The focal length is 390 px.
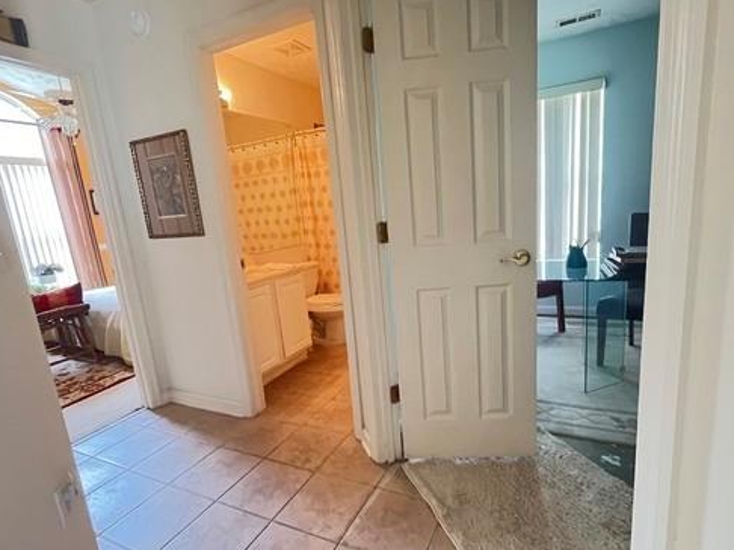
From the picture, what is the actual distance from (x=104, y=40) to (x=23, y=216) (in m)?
3.95

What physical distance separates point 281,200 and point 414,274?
2.23 metres

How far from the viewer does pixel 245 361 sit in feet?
7.77

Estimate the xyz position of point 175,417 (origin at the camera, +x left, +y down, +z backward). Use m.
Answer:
(1.20, 0.91, -2.52)

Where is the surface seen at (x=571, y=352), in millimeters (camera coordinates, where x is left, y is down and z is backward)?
(-1587, 607, -2966)

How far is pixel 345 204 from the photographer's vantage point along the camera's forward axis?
5.84ft

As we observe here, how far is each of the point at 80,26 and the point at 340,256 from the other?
1970 mm

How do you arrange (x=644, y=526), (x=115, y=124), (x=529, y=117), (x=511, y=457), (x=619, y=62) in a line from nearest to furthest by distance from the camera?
(x=644, y=526), (x=529, y=117), (x=511, y=457), (x=115, y=124), (x=619, y=62)

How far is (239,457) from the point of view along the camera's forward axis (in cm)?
205

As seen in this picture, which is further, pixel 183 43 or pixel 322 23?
pixel 183 43

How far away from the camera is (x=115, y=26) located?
228cm

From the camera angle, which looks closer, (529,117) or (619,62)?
(529,117)

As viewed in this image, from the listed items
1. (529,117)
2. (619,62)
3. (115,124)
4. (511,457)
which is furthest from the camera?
(619,62)

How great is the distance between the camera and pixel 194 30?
2.06m

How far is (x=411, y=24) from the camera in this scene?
1.52 m

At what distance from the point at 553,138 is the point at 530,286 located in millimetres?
2673

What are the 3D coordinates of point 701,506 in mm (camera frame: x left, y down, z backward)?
(-564, 391, -629)

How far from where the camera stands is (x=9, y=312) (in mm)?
1194

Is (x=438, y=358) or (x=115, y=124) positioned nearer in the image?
(x=438, y=358)

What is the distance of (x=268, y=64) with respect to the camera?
11.1ft

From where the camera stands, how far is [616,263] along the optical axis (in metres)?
2.50

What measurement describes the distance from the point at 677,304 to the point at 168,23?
8.31 feet

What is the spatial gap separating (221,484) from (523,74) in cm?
219
